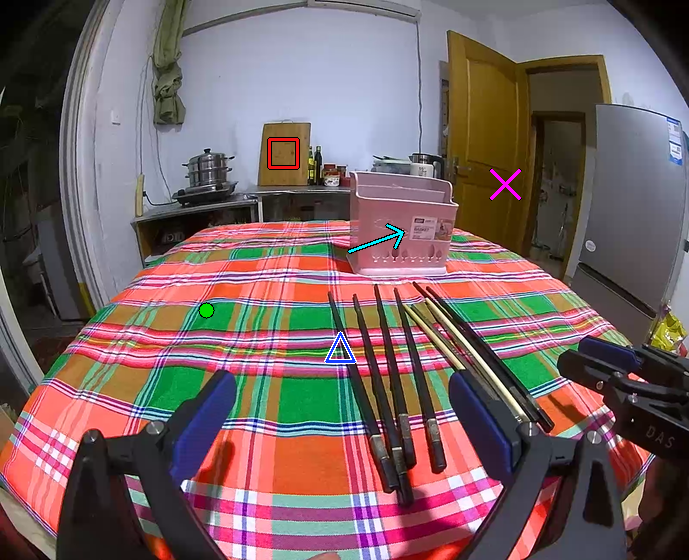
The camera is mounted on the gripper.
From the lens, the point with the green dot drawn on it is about 27 centimeters away.
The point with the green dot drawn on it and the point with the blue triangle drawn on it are 16 centimeters apart.
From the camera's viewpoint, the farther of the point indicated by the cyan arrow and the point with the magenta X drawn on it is the point with the magenta X drawn on it.
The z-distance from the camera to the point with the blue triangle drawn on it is 23 centimeters.
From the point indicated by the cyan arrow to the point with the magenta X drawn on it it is 182 centimeters.
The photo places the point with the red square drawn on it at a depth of 151 centimeters.
